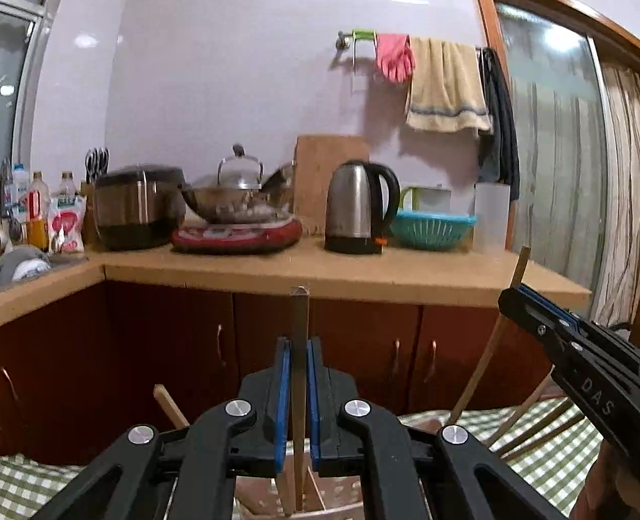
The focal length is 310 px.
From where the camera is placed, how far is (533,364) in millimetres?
566

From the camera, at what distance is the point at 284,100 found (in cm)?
106.4

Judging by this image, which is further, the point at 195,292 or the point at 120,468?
the point at 195,292

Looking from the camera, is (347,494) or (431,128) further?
(431,128)

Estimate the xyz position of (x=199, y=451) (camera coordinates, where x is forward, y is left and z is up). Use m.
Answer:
(0.057, 0.027, -0.043)

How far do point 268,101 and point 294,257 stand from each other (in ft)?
2.320

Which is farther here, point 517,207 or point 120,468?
point 517,207

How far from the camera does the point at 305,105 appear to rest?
1060 mm

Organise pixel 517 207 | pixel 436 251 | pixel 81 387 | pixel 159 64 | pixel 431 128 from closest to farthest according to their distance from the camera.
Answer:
pixel 81 387 → pixel 436 251 → pixel 431 128 → pixel 159 64 → pixel 517 207

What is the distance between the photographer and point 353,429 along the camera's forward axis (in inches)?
2.87

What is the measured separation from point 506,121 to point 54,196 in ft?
5.132

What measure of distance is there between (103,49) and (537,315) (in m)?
1.812

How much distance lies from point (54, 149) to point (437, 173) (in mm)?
1533

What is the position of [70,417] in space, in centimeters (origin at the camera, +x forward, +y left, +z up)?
(47.0, 56.2, -35.7)

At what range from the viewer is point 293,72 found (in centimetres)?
103.6

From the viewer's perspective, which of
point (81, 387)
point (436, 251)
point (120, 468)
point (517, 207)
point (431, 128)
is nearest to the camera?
point (120, 468)

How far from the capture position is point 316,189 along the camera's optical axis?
1065 mm

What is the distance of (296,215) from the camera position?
1.072 metres

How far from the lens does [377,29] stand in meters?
0.958

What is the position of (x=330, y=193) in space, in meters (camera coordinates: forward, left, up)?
(0.791, -0.028, 0.172)

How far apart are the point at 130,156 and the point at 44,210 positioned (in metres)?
0.553

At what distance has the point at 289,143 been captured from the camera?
43.18 inches

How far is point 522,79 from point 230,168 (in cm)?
149.7
